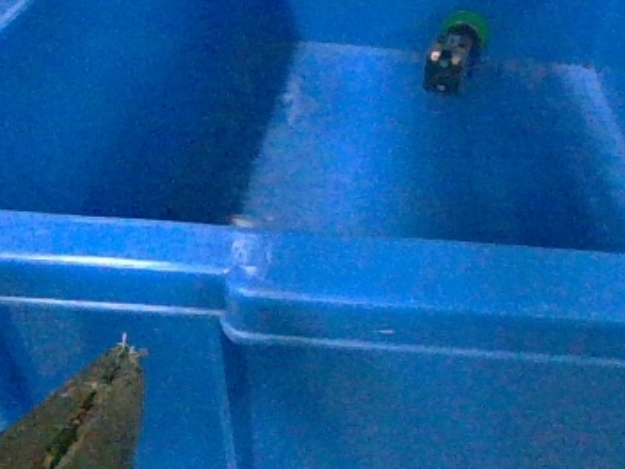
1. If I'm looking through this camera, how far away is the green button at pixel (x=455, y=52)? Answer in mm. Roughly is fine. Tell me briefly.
About 546 millimeters from the camera.
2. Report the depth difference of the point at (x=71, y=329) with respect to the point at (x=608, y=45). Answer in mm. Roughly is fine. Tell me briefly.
-385 millimeters.
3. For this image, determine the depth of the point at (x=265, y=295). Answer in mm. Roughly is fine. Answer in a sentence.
The point at (x=265, y=295) sits about 154 millimeters away.
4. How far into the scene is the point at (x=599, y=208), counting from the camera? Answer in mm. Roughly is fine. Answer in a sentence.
It's 460 millimeters away.
